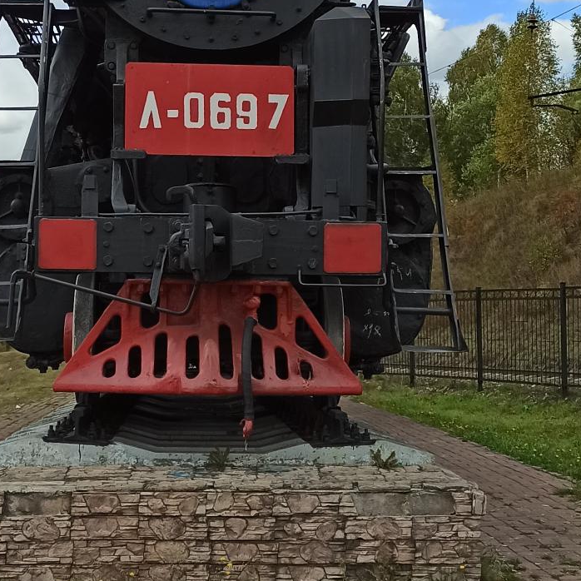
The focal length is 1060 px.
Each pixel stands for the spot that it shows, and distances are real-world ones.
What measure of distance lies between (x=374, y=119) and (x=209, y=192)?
3.99 ft

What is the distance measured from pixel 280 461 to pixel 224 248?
128 cm

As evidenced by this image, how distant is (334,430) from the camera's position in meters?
6.61

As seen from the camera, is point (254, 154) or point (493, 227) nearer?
point (254, 154)

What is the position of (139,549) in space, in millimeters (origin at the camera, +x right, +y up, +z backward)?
(-790, -1347, -5494)

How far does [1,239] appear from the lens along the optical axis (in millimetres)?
6835

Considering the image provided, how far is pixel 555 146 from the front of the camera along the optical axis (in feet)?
134

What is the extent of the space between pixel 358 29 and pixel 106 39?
1.66 meters

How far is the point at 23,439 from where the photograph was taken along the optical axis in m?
6.52

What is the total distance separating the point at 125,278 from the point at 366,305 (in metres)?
1.61

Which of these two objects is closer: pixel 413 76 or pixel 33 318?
pixel 33 318

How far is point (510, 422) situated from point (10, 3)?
885cm

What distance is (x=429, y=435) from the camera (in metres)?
12.8

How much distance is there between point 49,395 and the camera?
18.7 m

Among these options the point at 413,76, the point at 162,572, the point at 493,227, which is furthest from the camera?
the point at 413,76

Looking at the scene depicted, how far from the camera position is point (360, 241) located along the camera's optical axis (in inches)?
232

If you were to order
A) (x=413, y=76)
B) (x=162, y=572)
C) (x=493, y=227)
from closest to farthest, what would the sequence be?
(x=162, y=572)
(x=493, y=227)
(x=413, y=76)

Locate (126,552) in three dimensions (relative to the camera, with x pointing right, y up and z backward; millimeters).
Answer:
(-858, -1358, -5482)

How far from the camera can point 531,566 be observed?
642 cm

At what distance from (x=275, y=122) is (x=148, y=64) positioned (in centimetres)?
80

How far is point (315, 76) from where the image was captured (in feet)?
19.2

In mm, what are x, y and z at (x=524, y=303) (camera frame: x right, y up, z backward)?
(4500, -240, -20738)

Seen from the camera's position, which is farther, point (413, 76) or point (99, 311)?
point (413, 76)
